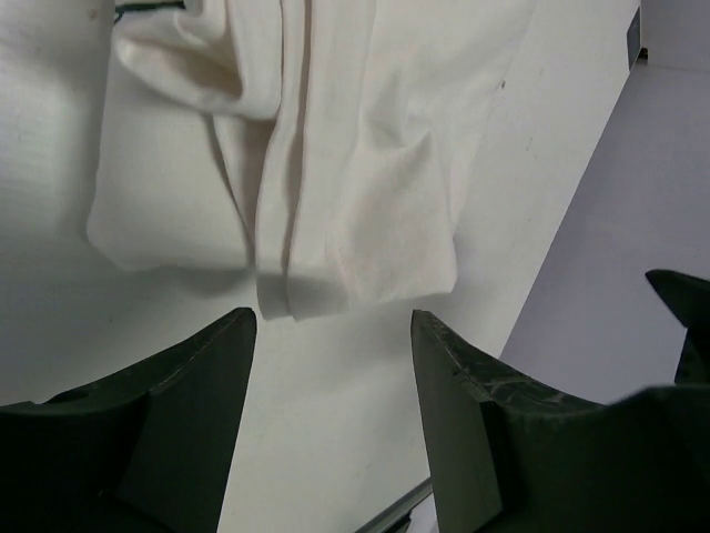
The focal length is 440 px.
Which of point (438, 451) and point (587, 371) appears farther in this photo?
point (587, 371)

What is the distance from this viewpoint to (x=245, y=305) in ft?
0.720

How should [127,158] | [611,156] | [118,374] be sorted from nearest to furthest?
1. [118,374]
2. [127,158]
3. [611,156]

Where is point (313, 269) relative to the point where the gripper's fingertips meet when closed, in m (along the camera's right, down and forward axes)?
(-0.008, -0.017, 0.022)

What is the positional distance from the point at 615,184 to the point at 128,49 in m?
0.754

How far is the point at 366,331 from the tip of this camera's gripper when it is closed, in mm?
181

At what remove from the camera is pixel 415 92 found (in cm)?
16.4

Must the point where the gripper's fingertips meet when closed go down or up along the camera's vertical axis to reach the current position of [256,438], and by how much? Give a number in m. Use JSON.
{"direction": "down", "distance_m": 0.089}

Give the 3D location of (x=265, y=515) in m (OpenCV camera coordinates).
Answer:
(-0.061, 0.184, 0.325)

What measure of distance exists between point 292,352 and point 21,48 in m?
0.193

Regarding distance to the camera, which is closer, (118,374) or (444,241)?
(118,374)

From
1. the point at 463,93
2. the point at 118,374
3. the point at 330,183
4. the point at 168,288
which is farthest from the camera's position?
the point at 463,93

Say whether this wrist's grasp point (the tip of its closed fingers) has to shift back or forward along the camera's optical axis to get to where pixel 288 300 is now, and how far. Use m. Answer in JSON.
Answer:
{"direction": "forward", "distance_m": 0.024}

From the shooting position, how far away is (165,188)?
13.0cm

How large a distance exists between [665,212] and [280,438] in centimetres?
66.0

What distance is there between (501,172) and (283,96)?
0.329 meters

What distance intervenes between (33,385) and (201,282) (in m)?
0.071

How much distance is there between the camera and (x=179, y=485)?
0.088 metres

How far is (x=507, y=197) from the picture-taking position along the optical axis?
1.437 ft

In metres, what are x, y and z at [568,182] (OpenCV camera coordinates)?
(0.309, -0.122, 0.601)

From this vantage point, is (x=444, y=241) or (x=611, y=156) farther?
(x=611, y=156)

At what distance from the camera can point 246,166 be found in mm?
138

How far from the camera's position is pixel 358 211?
0.175 meters

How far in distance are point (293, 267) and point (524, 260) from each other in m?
0.490

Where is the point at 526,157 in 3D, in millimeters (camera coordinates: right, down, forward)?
(179, -113, 432)

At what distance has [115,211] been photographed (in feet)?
0.427

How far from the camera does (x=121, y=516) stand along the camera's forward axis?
72 millimetres
